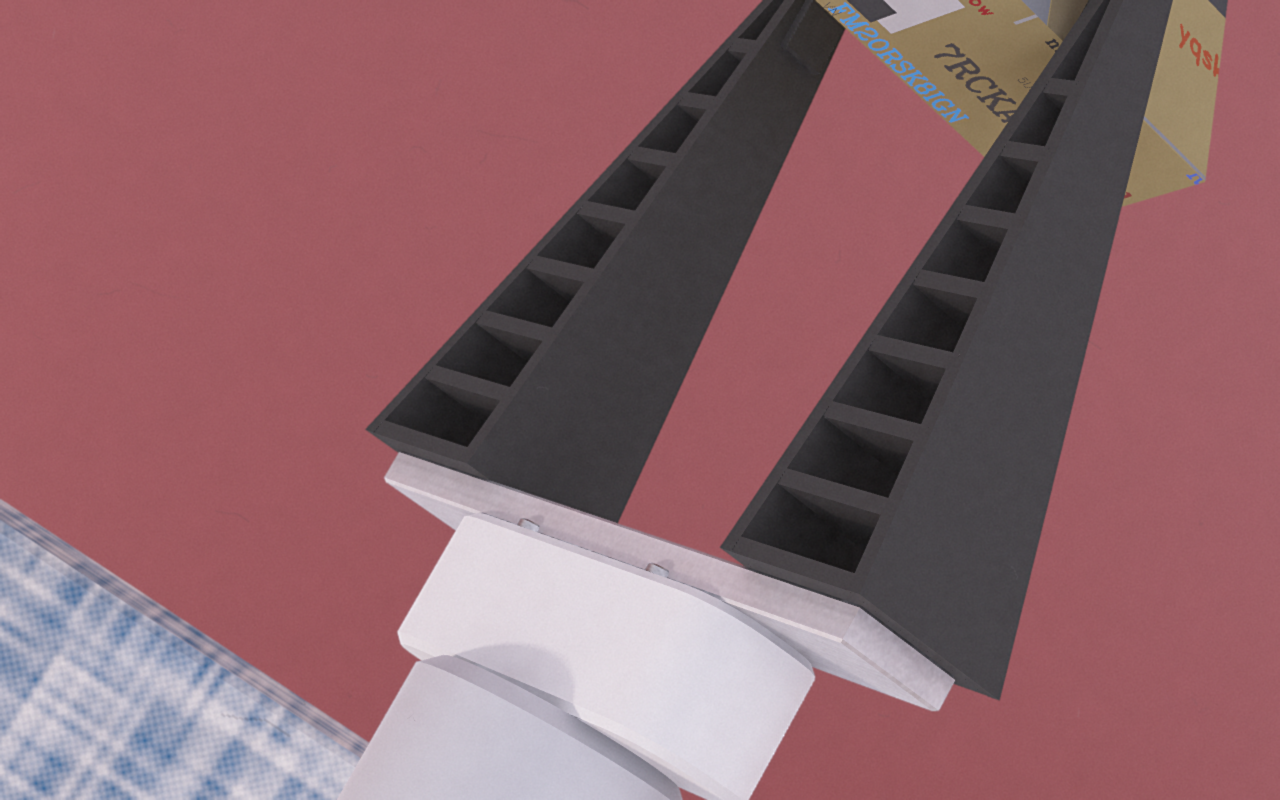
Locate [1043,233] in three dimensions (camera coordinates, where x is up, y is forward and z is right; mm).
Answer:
(24, 470, 59)

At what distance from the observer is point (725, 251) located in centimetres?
54.1

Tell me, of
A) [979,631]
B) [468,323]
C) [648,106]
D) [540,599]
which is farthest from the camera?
[648,106]

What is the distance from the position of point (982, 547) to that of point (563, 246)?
11.6 cm

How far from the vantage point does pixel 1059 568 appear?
1.35m

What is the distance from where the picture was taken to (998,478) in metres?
0.46

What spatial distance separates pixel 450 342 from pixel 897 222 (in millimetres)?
823

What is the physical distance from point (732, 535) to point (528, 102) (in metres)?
0.90

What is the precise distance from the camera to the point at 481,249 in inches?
53.18

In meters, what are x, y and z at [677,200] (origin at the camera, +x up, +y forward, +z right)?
(0.033, 0.533, 0.006)

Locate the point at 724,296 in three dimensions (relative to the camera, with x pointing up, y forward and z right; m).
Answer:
(0.043, 1.351, 0.036)

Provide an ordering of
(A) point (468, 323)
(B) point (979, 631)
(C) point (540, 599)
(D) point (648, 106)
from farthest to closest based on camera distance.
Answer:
(D) point (648, 106) > (A) point (468, 323) > (C) point (540, 599) > (B) point (979, 631)

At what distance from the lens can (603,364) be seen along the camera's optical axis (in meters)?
0.53

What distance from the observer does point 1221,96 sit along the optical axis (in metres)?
1.35

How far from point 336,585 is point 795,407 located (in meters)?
0.21

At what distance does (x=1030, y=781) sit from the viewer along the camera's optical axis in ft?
4.44

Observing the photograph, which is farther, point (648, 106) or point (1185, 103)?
point (648, 106)

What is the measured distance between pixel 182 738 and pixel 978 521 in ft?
0.89

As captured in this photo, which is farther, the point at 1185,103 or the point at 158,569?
the point at 158,569

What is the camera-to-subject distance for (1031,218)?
1.536ft

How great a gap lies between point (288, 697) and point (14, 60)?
710 millimetres

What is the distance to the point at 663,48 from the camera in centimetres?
135.0
